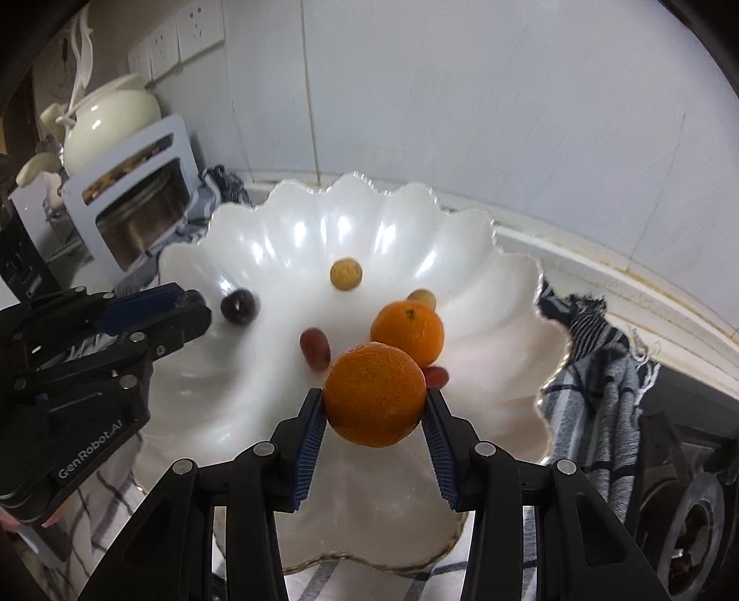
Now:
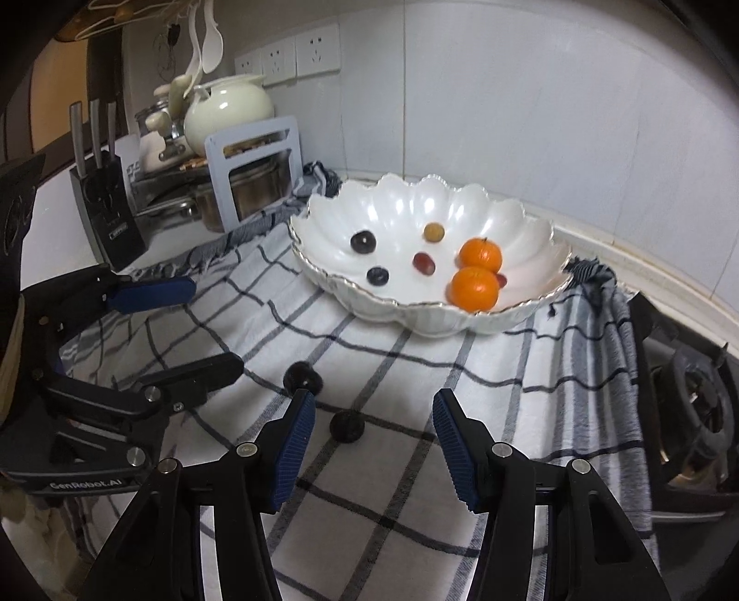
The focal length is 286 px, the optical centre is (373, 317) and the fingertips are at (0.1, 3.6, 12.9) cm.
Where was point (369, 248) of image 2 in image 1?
[249, 315]
